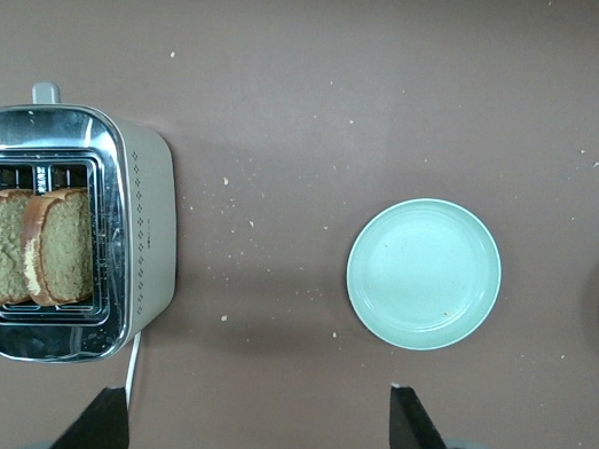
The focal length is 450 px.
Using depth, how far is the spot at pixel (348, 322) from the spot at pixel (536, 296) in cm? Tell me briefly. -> The distance is about 25.4 cm.
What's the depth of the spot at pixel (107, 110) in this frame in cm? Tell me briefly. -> The camera is 58.1 cm from the spot at pixel (107, 110).
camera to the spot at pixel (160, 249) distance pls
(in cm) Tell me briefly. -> The depth is 51.1 cm.
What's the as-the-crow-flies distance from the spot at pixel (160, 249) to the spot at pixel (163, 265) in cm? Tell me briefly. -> I'd say 2.3 cm.
